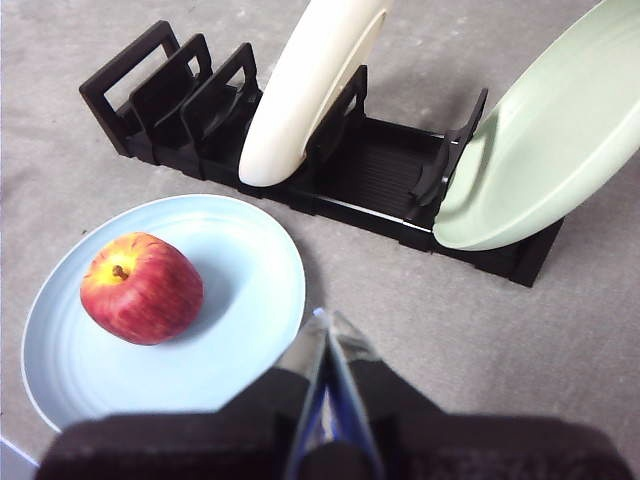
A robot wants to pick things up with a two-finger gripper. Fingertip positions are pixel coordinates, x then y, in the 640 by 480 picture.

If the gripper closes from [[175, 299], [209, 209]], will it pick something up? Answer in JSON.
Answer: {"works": false, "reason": "finger_hits_object"}

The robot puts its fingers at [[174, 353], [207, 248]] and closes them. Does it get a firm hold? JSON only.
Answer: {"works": false, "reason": "slips"}

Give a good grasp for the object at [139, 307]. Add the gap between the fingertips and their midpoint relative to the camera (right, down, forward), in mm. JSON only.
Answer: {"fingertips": [[86, 338], [199, 251]], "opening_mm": 90, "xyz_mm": [-124, 37, 308]}

